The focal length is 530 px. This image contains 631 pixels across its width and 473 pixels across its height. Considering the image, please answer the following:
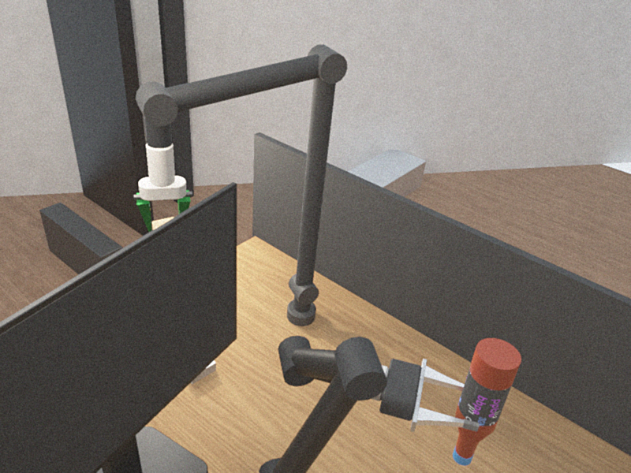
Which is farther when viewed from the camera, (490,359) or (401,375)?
(401,375)

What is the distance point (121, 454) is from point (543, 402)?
85.7 centimetres

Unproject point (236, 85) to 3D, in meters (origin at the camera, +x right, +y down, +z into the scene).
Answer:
(-0.132, -0.252, 0.883)

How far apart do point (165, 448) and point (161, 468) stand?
0.128 ft

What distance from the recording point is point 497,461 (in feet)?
3.369

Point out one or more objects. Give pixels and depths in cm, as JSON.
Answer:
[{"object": "bottle", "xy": [484, 393], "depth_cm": 73.2}]

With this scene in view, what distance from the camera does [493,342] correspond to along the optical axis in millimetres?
745

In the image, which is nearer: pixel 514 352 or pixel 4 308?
pixel 514 352

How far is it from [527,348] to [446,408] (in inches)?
8.39

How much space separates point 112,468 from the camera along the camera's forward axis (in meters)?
0.842

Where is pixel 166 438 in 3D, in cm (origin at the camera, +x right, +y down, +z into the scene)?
(-28.0, 38.1, 99.7)

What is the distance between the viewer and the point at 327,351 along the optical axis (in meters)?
0.738

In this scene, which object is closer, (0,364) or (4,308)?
(0,364)

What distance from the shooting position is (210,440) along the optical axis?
1013 mm

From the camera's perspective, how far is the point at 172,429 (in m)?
1.026

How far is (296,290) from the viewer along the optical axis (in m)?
1.235

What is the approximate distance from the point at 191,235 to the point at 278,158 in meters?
0.633

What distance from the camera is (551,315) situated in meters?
1.050
